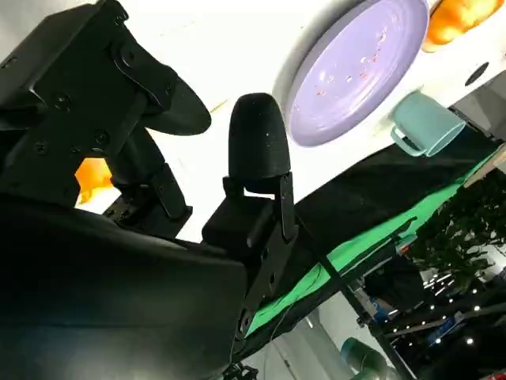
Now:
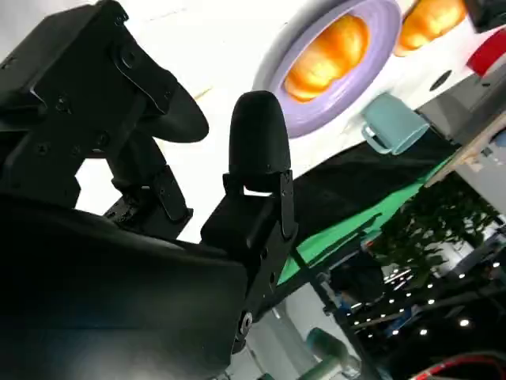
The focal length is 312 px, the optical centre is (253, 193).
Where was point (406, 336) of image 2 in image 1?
[451, 344]
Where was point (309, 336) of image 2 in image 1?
[344, 346]
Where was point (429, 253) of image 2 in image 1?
[472, 257]
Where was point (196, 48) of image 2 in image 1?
[211, 60]
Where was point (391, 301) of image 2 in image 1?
[432, 307]
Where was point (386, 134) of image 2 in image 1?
[417, 135]
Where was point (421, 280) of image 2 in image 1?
[463, 285]
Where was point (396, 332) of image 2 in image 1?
[439, 340]
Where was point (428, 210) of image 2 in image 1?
[468, 210]
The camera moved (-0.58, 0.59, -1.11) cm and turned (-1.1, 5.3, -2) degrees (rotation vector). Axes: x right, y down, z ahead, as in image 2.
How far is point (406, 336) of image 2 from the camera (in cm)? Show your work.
In image 1: (451, 344)
Lens distortion: small
Without the rotation = (451, 344) rotated by (1.1, -5.3, 2) degrees = (406, 335)
Parallax in y = 335 - 336 = -1 px, too small to triangulate
Depth by eye ≈ 502.9 cm
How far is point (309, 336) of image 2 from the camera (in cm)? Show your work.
In image 1: (344, 346)
Lens distortion: small
Without the rotation = (344, 346) rotated by (1.1, -5.3, 2) degrees = (308, 338)
Parallax in y = 338 - 336 = 2 px, too small to triangulate
Depth by eye ≈ 136.1 cm
